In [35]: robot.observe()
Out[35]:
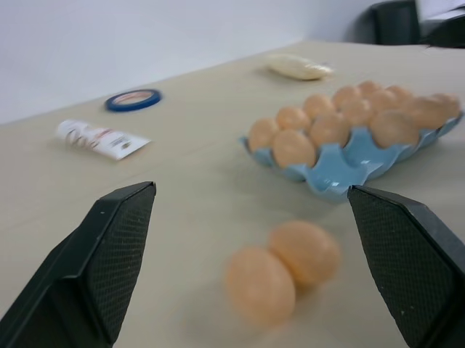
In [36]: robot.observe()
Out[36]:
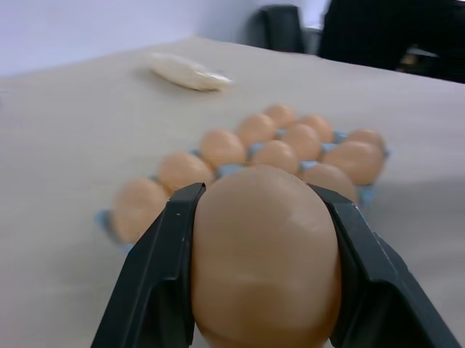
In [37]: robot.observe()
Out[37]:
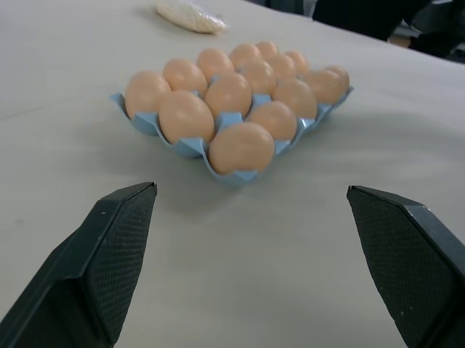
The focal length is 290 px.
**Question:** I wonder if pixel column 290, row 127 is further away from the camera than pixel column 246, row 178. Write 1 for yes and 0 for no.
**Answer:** 1

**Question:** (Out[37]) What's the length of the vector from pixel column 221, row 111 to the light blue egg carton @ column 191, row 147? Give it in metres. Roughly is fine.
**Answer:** 0.05m

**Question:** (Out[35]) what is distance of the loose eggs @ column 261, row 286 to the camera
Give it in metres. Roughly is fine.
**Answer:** 0.16m

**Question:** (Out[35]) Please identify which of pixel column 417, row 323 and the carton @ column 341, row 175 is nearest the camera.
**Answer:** pixel column 417, row 323

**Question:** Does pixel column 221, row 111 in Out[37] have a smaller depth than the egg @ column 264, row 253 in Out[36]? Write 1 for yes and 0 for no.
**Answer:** 0

